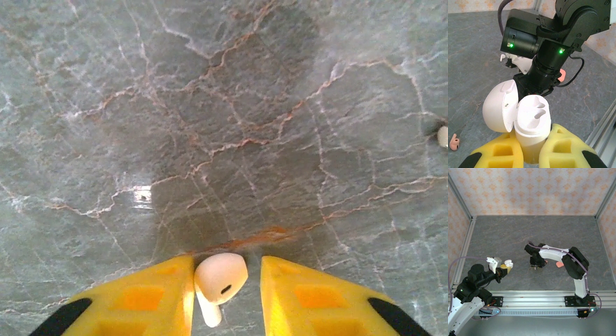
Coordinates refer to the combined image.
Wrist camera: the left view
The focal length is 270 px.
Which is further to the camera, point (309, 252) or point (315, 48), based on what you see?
point (309, 252)

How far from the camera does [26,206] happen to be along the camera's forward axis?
89mm

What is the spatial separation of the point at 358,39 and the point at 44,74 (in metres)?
0.079

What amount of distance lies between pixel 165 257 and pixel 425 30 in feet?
0.314

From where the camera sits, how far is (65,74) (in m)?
0.071

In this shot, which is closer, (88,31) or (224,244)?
(88,31)

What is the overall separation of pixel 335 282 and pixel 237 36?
67mm

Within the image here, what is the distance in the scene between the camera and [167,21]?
64mm

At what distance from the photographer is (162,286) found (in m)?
0.071

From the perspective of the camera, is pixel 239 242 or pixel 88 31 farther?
pixel 239 242

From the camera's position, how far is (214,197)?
8.2 cm

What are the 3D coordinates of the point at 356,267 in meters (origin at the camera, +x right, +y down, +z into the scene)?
(0.042, 0.033, 0.089)

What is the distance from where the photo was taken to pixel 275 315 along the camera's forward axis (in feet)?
0.231

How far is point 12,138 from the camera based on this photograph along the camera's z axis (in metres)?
0.079

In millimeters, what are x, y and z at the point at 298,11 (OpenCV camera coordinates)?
(16, -34, 61)

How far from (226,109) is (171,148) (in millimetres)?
19

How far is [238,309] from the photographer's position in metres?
0.101

